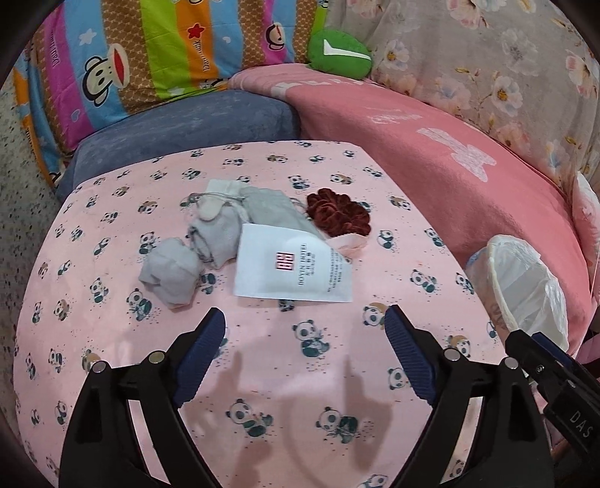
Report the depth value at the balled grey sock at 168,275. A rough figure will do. 0.17 meters
